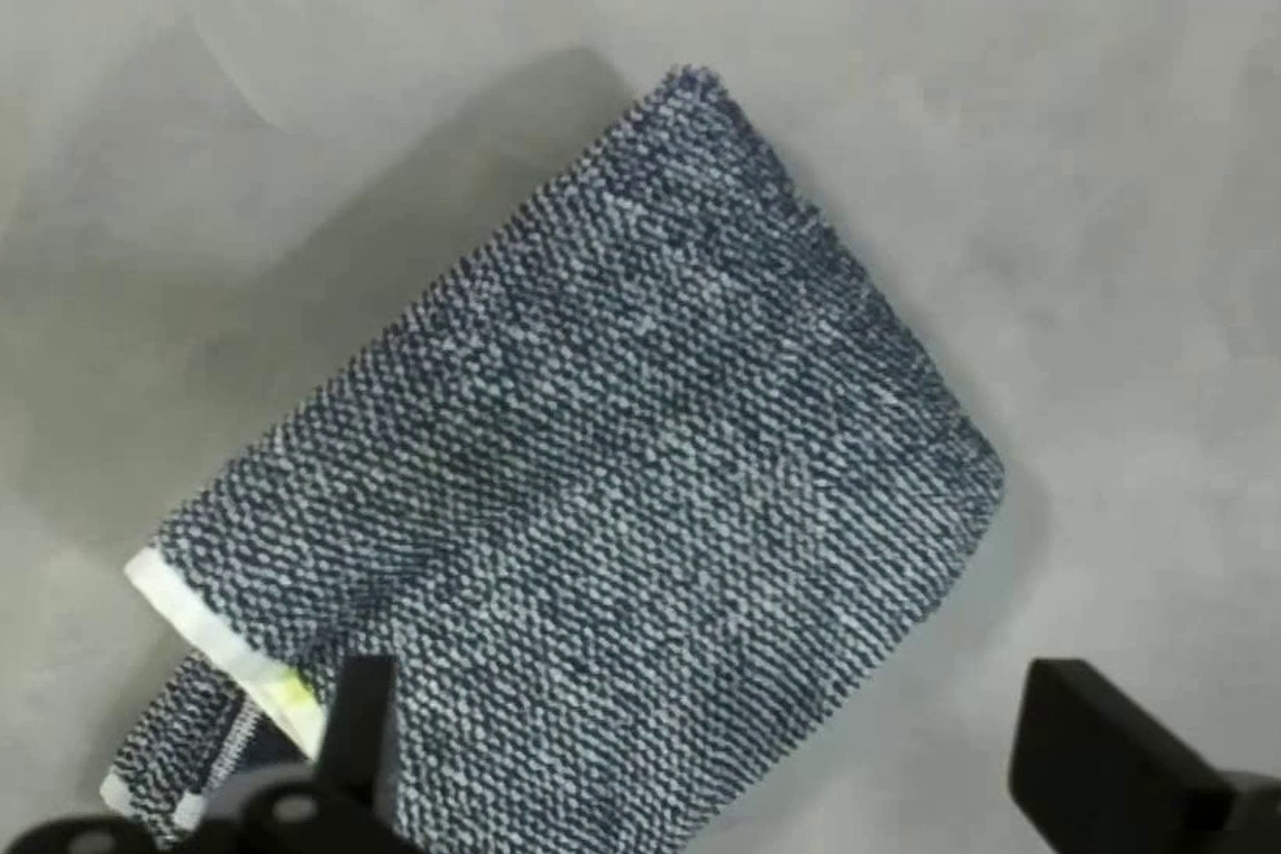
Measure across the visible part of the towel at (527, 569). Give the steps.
Physical size ≈ 13.9 cm
Edges: (348, 366), (730, 800)
Apparent size = √((730 − 348)² + (800 − 366)²) = 578 px
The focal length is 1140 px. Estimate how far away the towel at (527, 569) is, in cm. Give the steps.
Distance = focal length × physical size / apparent size = 1140 × 13.9 / 578 = 27.4 cm
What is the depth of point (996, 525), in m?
0.356
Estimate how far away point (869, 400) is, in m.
0.262
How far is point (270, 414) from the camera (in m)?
0.300
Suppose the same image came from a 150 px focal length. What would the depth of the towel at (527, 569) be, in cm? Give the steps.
Distance = focal length × physical size / apparent size = 150 × 13.9 / 578 = 3.6 cm
